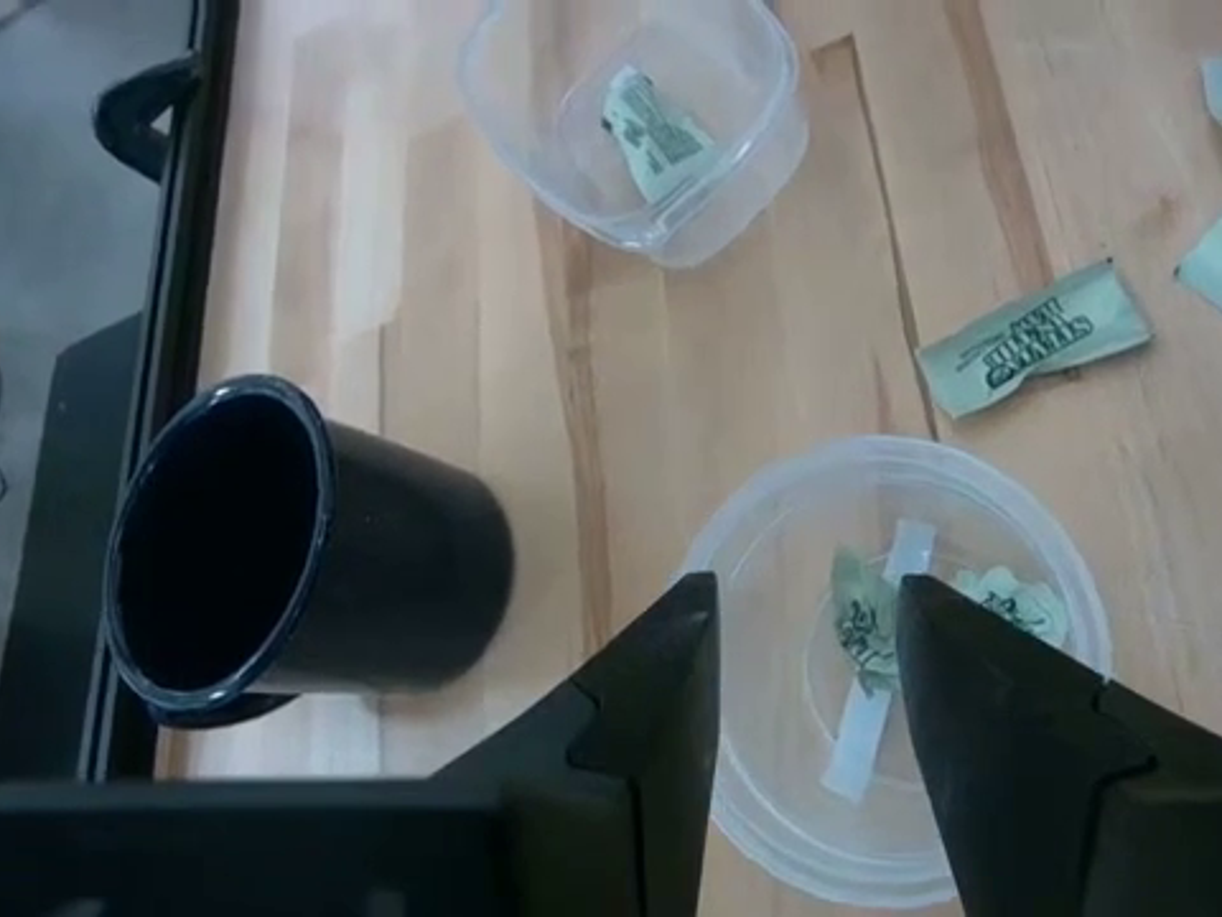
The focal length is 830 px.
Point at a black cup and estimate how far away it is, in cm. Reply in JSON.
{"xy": [311, 548], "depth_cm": 22.5}
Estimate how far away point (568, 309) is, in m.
0.326
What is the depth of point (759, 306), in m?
0.289
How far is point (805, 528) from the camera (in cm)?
26.1
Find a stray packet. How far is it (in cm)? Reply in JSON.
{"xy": [1075, 322], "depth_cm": 23.8}
